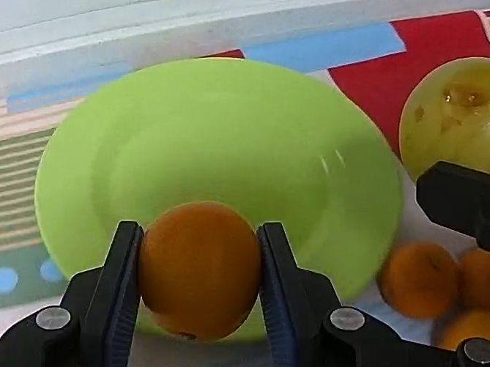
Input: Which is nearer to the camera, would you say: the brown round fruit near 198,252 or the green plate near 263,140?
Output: The brown round fruit
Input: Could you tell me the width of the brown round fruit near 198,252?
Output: Approx. 28 millimeters
